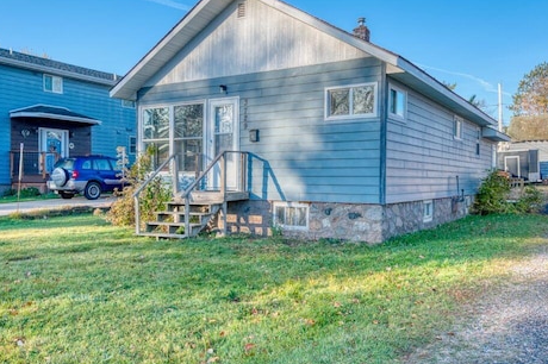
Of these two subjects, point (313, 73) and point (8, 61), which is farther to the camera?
point (8, 61)

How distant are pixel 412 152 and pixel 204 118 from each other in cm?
485

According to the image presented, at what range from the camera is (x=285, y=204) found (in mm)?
9189

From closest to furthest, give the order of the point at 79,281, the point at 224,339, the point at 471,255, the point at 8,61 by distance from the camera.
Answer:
the point at 224,339 → the point at 79,281 → the point at 471,255 → the point at 8,61

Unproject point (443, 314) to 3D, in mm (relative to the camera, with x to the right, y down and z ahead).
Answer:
(1663, 1299, 4131)

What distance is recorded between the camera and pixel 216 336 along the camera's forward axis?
141 inches

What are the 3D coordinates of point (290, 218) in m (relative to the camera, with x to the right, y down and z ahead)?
(0.35, 0.78, 9.18)

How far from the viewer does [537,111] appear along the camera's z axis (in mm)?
42910

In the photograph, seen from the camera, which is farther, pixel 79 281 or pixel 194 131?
pixel 194 131

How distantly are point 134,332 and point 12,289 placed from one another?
221 centimetres

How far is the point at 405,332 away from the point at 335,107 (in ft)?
18.4

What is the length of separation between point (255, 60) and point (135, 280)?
5733 millimetres

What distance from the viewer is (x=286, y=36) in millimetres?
8969

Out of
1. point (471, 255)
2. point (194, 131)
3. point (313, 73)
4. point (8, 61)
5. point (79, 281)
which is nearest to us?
point (79, 281)

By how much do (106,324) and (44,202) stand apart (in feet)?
43.3

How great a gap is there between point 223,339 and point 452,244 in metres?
5.93

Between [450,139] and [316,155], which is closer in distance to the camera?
[316,155]

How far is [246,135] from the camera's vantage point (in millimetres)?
9517

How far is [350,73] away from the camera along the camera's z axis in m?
8.27

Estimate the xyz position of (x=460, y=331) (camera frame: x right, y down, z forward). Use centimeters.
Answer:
(164, 132, 371)

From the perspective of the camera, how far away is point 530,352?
3.26 meters

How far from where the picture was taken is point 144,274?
5.73m

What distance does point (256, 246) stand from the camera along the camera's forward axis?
793 centimetres
